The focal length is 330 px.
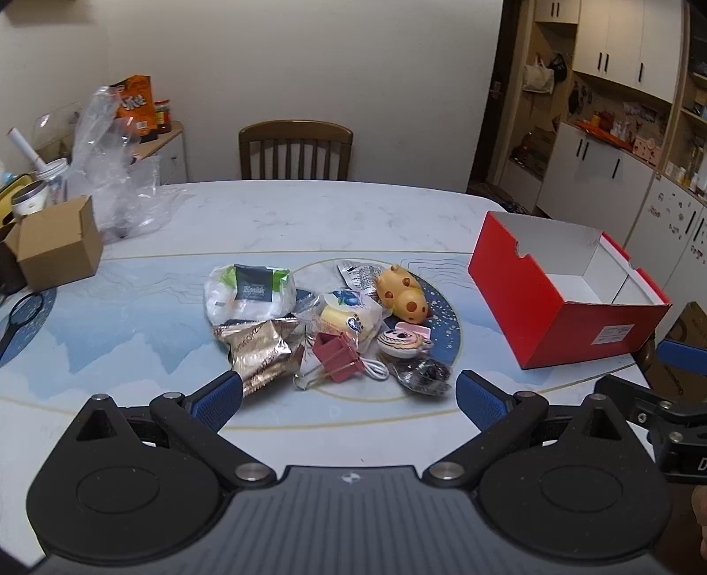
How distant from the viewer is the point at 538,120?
2.38 m

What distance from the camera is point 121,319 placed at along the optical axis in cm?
35.7

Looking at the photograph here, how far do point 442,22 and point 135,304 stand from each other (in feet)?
4.67

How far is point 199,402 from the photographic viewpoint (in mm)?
98

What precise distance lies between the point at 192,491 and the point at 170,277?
0.45 meters

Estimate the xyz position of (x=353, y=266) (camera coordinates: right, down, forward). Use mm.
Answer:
(6, -39, 466)

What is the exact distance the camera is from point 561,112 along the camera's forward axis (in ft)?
6.63

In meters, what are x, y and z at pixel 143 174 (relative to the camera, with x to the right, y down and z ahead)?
(-0.470, -0.275, 0.611)

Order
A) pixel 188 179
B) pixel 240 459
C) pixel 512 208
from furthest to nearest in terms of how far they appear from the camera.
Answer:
pixel 512 208 > pixel 188 179 > pixel 240 459

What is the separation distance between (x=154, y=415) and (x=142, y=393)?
0.27m

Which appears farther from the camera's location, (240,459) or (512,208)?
(512,208)

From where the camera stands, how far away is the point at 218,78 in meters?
1.01

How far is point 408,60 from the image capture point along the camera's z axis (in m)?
1.07

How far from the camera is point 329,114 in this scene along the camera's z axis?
119.1 cm

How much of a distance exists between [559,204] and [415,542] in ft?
9.27

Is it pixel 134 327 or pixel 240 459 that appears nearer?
pixel 240 459

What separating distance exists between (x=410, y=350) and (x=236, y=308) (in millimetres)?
200

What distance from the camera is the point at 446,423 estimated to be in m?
0.30

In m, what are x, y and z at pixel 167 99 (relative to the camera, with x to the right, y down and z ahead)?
(-0.737, -0.787, 1.015)

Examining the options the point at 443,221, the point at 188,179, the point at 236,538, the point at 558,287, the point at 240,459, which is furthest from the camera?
the point at 188,179

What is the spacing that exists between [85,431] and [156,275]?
0.43m

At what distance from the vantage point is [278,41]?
95.9cm

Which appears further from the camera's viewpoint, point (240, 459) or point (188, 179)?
point (188, 179)
